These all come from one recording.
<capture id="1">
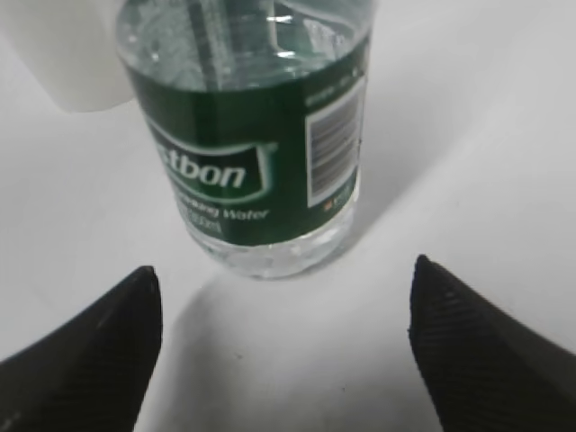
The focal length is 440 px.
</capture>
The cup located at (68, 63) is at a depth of 18.8cm.
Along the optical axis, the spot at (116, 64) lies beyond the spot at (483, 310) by 10.3cm.
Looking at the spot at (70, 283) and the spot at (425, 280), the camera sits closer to the spot at (425, 280).
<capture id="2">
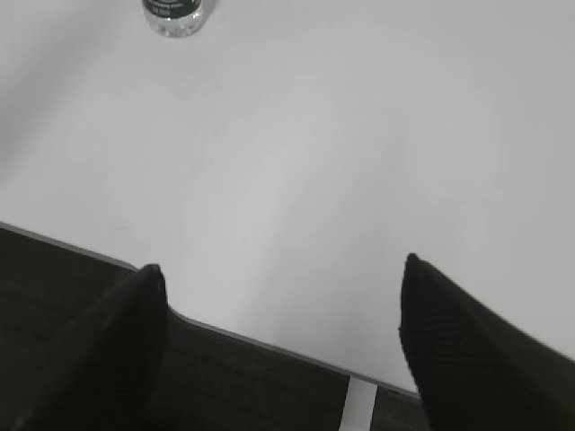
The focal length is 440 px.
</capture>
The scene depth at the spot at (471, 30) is 51.0cm.
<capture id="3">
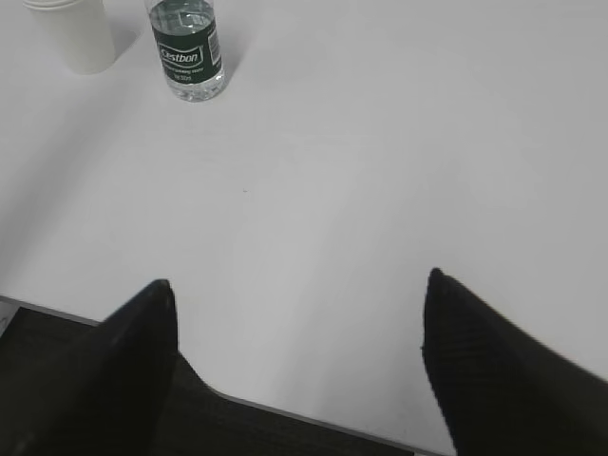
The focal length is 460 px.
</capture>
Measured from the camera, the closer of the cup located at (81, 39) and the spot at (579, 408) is the spot at (579, 408).
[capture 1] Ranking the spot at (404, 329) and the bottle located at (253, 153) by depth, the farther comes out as the spot at (404, 329).
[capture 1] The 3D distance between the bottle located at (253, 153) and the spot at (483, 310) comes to 5.8cm.
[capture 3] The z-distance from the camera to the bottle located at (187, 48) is 42.1cm.
